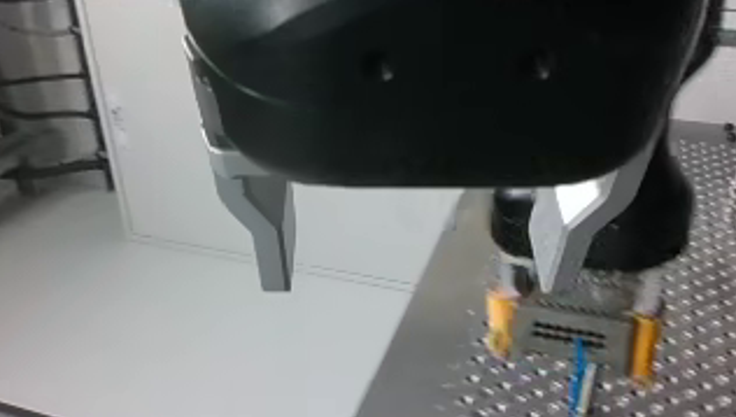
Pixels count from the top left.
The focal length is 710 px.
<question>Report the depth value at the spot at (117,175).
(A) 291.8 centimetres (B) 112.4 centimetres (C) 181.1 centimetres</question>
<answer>(C)</answer>
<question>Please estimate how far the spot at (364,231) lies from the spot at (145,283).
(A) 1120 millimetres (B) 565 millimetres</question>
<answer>(B)</answer>
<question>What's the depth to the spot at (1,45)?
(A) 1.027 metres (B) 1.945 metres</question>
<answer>(B)</answer>
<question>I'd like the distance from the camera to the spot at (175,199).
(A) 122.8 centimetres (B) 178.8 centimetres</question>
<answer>(B)</answer>
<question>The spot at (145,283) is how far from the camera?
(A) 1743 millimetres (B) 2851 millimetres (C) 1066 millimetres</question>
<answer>(A)</answer>
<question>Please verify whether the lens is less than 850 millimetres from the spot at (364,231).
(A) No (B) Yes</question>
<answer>(A)</answer>
